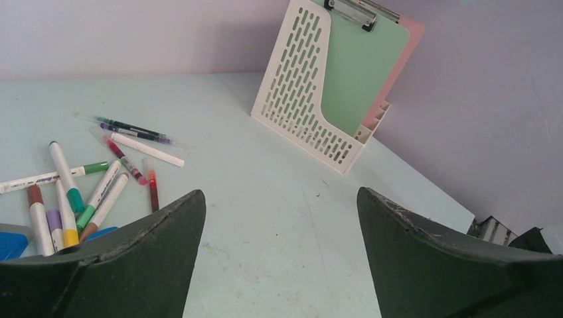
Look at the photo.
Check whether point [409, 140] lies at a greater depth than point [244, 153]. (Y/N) Y
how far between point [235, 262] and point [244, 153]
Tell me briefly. About 234 millimeters.
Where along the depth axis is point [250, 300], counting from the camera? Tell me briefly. About 347 millimeters from the camera.
